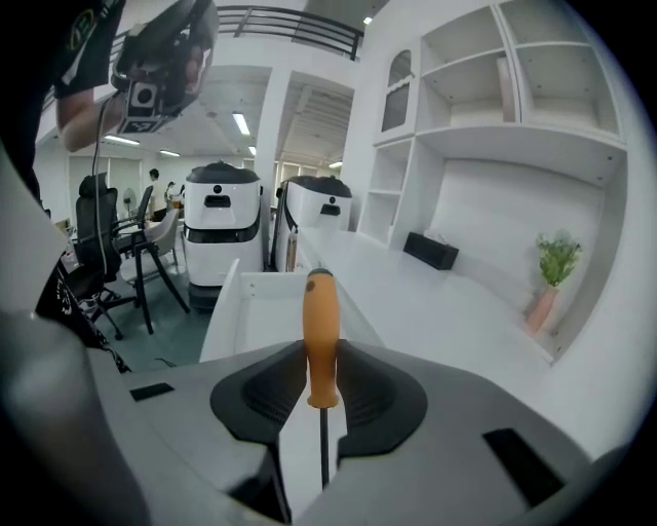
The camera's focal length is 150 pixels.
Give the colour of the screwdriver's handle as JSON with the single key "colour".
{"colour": "orange"}
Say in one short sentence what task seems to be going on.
The gripper seems to be putting a screwdriver into an open drawer or taking it out.
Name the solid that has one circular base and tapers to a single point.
A cone
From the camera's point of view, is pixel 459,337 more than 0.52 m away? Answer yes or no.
No
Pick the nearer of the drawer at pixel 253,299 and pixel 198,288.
The drawer at pixel 253,299
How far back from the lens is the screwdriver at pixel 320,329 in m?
About 0.106 m
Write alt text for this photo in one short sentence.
A gripper holds a screwdriver in front of an open white drawer, with white shelves and office chairs beyond.
